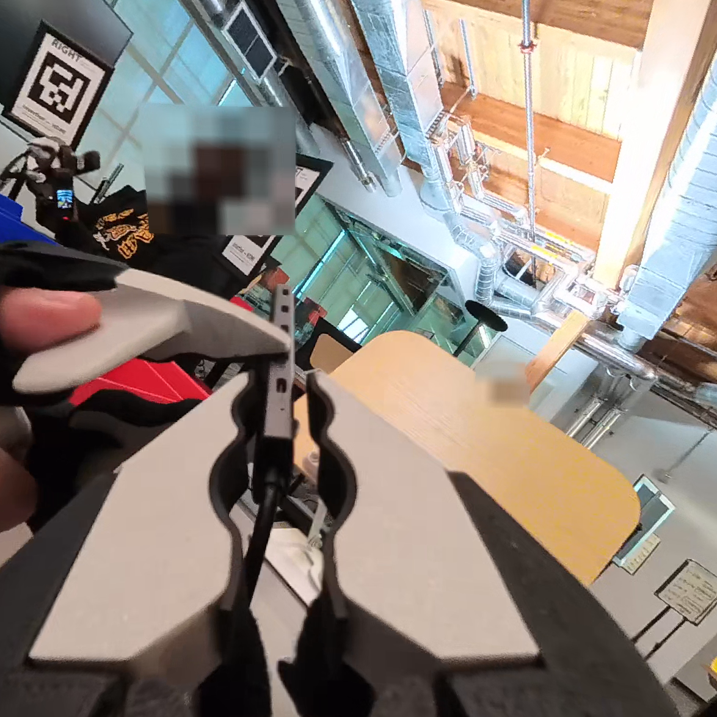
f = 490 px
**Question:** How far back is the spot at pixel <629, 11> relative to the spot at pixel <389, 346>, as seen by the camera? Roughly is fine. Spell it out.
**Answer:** two hundred sixty-two centimetres

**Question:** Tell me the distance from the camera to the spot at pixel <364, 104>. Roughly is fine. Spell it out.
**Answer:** four hundred ninety-six centimetres

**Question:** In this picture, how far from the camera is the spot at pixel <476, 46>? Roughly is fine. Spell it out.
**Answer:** four hundred forty-five centimetres

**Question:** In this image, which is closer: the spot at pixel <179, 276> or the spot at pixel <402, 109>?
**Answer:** the spot at pixel <179, 276>

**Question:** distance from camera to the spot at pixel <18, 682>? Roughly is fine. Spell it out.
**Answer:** five centimetres

